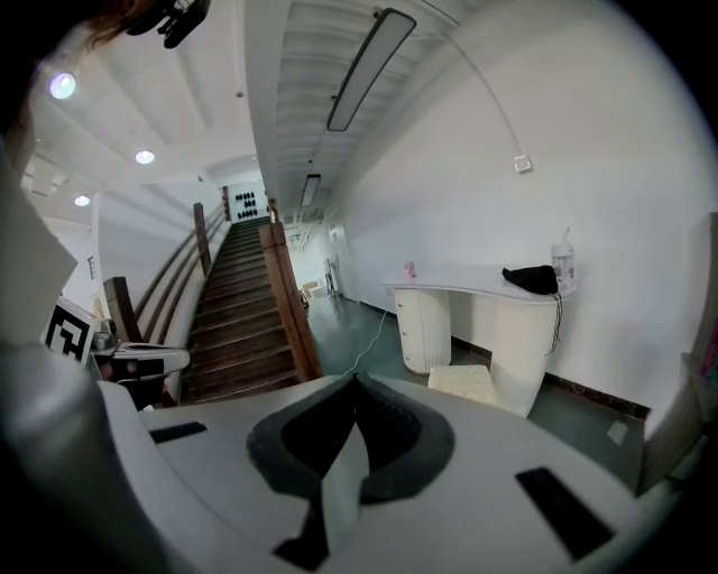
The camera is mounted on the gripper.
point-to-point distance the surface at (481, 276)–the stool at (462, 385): 56.5 centimeters
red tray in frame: false
